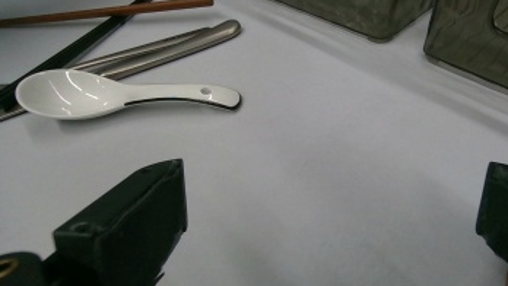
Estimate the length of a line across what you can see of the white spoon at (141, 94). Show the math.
Physical span ≈ 13.2 cm
Endpoints: (15, 94), (240, 94)
Apparent span = 240 - 15 = 225 px
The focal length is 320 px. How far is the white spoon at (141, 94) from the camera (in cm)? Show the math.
Distance from the camera = focal length × physical span / apparent span = 320 × 13.2 / 225 = 18.8 cm
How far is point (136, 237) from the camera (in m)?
0.064
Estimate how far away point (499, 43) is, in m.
0.168
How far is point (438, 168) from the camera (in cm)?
15.2
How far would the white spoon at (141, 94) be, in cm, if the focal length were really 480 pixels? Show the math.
Distance from the camera = focal length × physical span / apparent span = 480 × 13.2 / 225 = 28.2 cm
